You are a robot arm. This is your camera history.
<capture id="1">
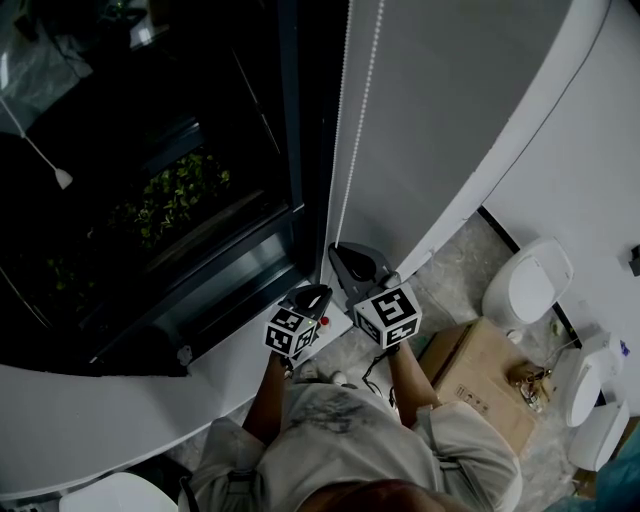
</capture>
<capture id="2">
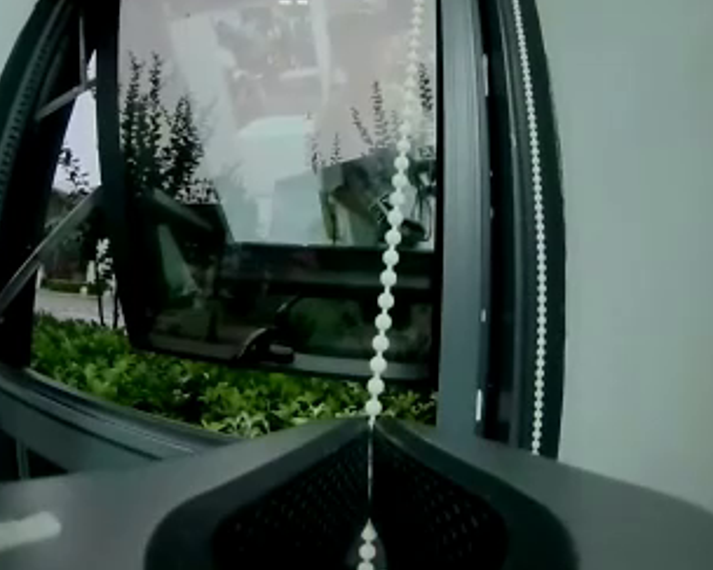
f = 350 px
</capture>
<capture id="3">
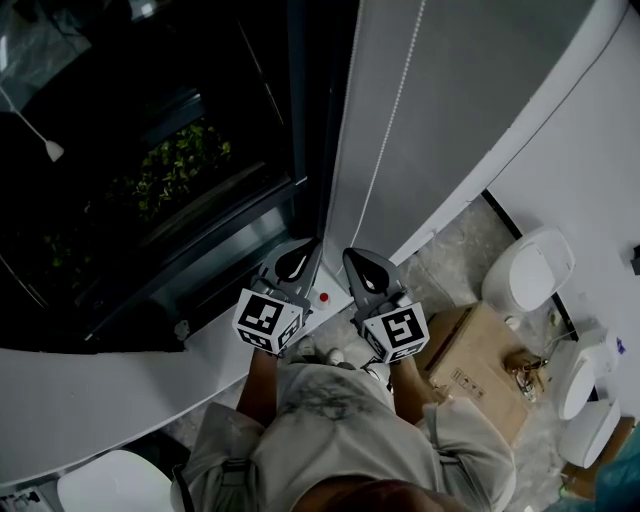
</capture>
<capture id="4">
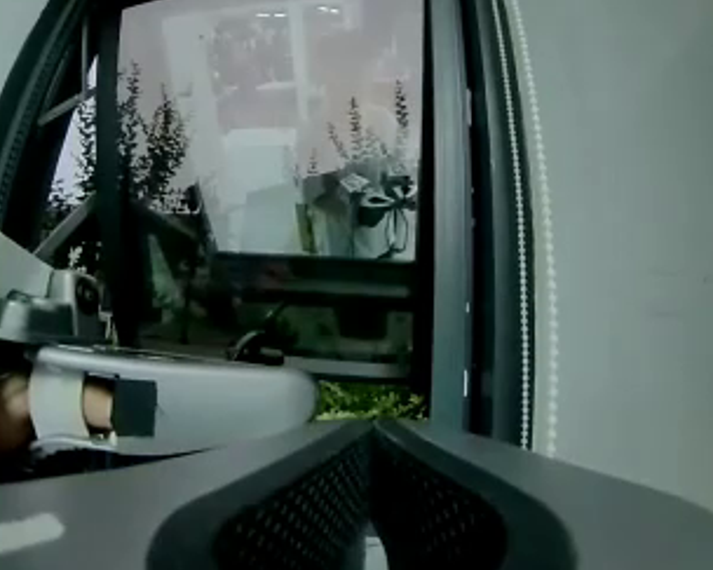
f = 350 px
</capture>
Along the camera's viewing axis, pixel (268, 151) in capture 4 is 581 millimeters out.
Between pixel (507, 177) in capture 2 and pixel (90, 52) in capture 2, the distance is 752 millimeters.
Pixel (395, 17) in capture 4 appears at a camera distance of 489 millimeters.
